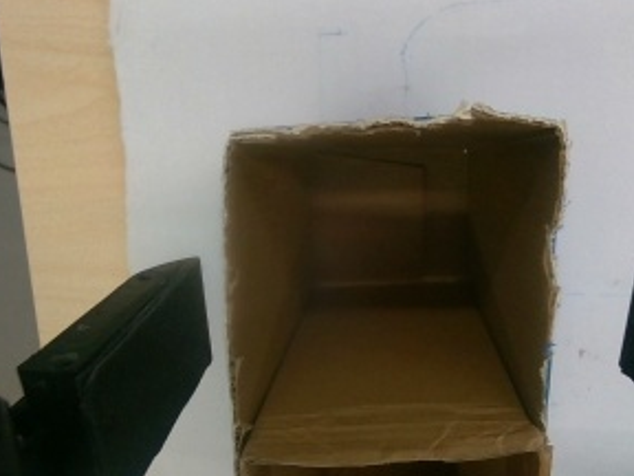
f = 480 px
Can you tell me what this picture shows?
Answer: An open brown cardboard box with rough-cut edges sits on a white sheet over a light wooden surface, with black gripper fingers at either side.
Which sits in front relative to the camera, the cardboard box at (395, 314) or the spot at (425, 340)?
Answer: spot at (425, 340)
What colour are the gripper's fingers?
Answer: Black
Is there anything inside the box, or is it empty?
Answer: It looks empty
